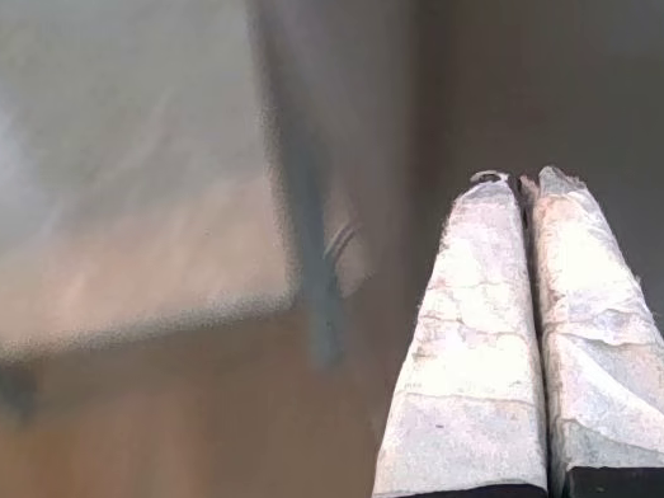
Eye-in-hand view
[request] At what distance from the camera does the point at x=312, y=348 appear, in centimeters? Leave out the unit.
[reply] 94.6
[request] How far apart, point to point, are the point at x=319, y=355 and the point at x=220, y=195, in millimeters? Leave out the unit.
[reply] 277
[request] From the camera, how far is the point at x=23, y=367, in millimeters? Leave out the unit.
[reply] 950
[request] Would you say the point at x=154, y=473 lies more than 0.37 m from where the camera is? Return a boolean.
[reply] True
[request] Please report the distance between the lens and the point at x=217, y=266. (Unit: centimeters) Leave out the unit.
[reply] 102.6
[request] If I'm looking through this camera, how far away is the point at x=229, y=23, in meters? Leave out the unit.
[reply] 1.326
